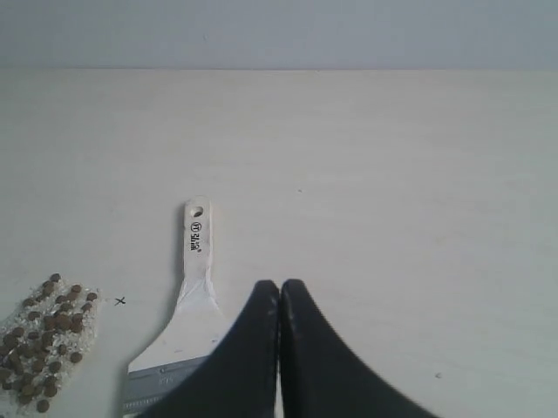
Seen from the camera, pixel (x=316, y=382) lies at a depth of 0.07 metres.
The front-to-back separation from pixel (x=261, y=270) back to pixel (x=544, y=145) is 0.06 metres.
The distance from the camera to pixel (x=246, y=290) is 0.34 metres.
